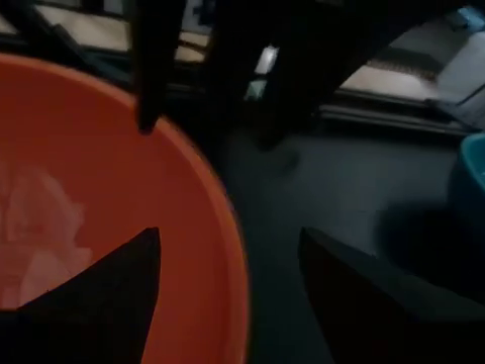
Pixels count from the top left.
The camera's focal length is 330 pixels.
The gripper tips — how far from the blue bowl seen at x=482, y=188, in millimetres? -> 283 millimetres
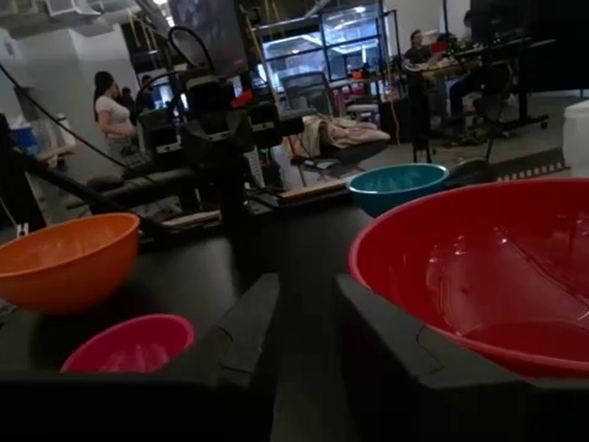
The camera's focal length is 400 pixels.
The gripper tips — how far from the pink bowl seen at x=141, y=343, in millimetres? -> 309 millimetres
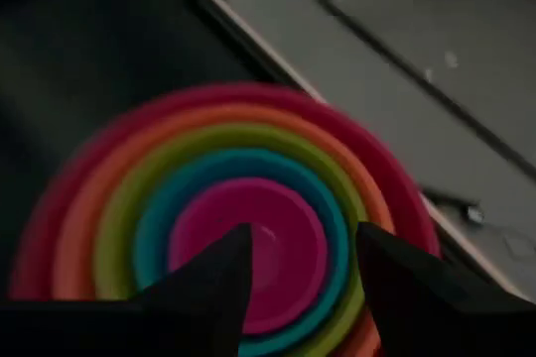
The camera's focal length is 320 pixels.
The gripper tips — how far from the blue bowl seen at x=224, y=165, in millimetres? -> 153 millimetres
